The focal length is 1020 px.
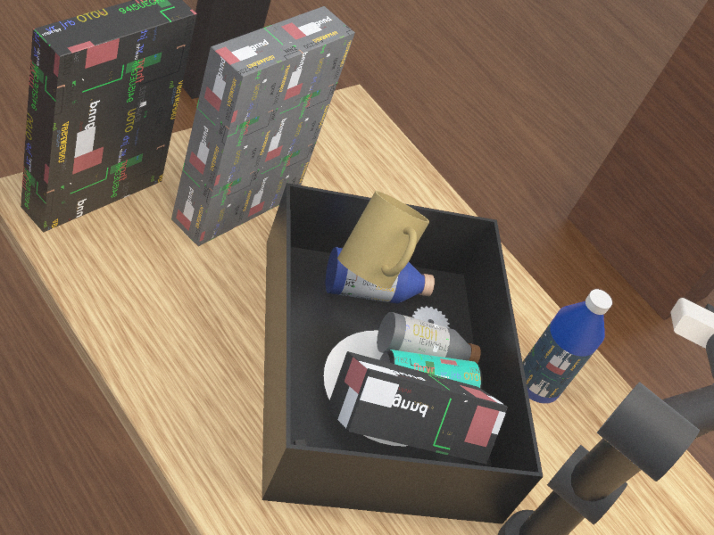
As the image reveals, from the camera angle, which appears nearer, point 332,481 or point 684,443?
point 684,443

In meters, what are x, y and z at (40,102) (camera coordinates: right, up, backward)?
(-0.369, 0.193, -1.193)

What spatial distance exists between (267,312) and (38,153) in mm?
348

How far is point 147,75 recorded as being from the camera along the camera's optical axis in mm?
1255

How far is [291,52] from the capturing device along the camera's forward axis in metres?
1.228

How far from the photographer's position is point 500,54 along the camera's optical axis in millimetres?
3513

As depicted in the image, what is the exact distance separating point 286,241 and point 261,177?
0.461 ft

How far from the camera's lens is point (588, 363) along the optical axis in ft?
4.804

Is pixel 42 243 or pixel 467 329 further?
pixel 467 329

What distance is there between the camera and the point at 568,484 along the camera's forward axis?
109.1cm

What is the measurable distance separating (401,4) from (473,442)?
8.516ft

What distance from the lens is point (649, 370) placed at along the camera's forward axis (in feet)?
9.015

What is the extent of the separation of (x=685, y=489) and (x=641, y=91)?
2501mm

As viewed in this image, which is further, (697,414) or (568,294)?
(568,294)

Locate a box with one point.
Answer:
(102, 106)

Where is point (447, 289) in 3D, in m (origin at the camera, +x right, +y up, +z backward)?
(0.131, -0.032, -1.474)

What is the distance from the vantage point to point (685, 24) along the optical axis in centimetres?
402.6

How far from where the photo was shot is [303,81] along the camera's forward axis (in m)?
1.283
